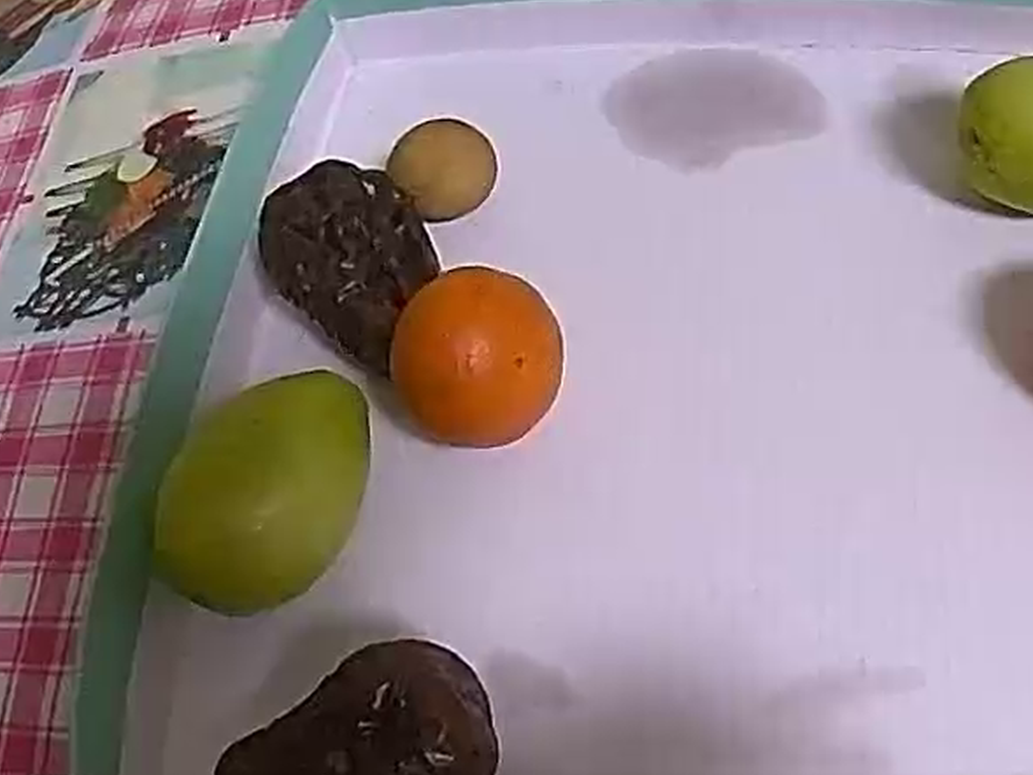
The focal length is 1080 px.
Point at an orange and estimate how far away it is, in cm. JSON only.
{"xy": [477, 353], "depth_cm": 20.4}
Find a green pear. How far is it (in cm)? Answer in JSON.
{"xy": [263, 491], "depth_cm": 18.8}
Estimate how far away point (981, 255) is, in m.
0.243
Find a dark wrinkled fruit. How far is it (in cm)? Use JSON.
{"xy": [342, 256], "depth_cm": 22.3}
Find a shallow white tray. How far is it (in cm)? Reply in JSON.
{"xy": [812, 546], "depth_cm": 21.2}
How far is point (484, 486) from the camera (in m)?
0.222
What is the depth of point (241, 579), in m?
0.188
